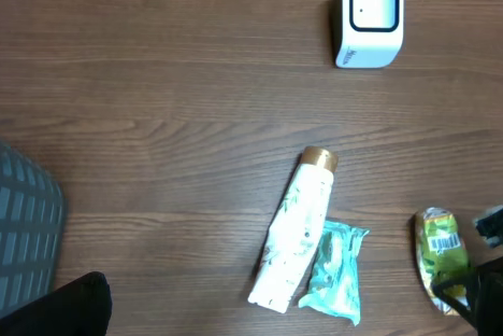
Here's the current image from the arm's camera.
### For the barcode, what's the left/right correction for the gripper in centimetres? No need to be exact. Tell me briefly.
Best guess: 20 centimeters right.

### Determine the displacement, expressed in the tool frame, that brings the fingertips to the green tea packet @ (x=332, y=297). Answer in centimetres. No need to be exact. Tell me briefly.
Go 5 centimeters right, 26 centimeters down and 24 centimeters forward.

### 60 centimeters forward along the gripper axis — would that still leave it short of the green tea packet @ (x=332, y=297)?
Nope

